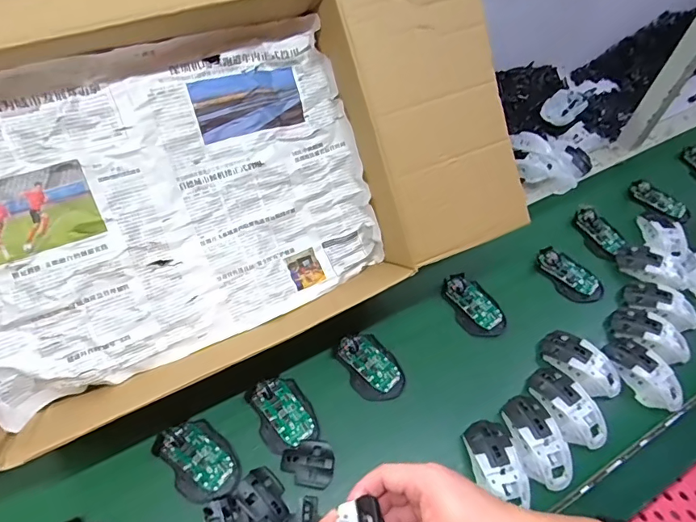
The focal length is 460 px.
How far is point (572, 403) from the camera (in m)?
0.60
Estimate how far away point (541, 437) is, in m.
0.57
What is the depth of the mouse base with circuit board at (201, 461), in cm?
56.8
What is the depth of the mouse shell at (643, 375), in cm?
65.6
